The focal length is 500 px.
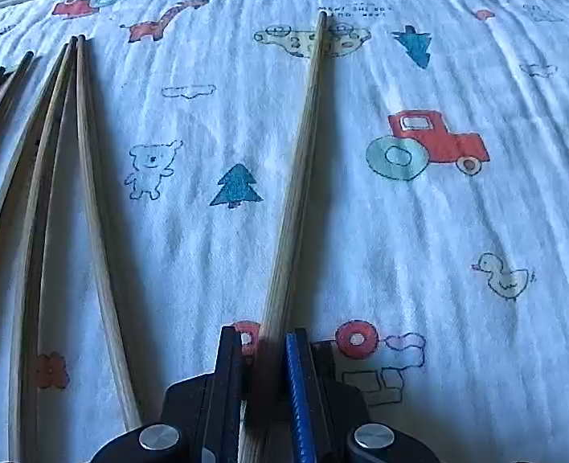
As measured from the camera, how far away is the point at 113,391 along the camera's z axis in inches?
4.91

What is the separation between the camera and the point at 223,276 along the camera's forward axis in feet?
0.475

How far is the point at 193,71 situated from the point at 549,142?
0.491 feet

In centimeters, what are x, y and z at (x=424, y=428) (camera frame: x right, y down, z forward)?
(3.6, 5.0, 11.6)

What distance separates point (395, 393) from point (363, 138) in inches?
3.62

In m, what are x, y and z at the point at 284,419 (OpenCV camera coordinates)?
(0.000, 0.047, 0.118)

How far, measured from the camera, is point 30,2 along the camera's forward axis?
27.0 cm

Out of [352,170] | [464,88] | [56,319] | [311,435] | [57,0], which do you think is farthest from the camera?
[57,0]

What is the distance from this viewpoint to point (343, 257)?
14.7 centimetres

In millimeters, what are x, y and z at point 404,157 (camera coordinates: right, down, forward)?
(42, -25, 168)

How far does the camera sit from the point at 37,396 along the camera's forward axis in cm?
12.3

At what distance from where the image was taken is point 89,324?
136 mm

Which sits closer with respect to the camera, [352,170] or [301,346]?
[301,346]

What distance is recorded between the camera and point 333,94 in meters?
0.189

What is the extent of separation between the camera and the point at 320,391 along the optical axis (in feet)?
0.317

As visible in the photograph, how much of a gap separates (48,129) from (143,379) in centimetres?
11.1

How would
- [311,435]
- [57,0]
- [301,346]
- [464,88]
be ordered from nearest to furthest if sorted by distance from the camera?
[311,435]
[301,346]
[464,88]
[57,0]

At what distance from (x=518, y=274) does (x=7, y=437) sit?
6.20 inches

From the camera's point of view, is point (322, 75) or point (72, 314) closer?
point (72, 314)

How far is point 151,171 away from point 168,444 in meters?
0.114

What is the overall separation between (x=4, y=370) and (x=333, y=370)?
9.6 centimetres

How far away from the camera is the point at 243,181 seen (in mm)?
165

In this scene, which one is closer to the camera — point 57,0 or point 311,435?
point 311,435
